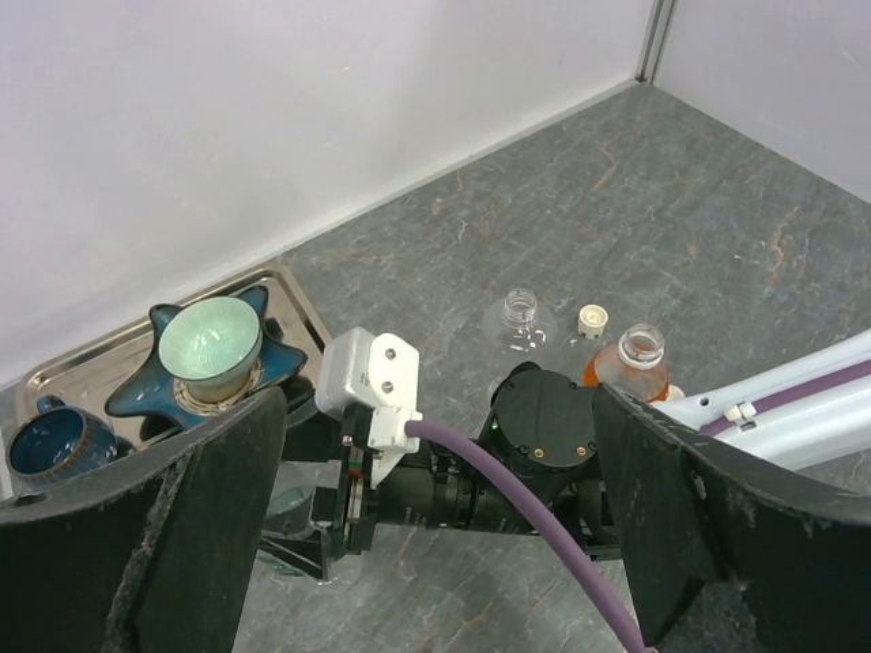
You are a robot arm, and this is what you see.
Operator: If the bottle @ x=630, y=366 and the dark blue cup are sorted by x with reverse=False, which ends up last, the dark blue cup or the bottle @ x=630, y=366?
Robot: The bottle.
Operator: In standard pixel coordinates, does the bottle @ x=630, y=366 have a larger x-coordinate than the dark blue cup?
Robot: Yes.
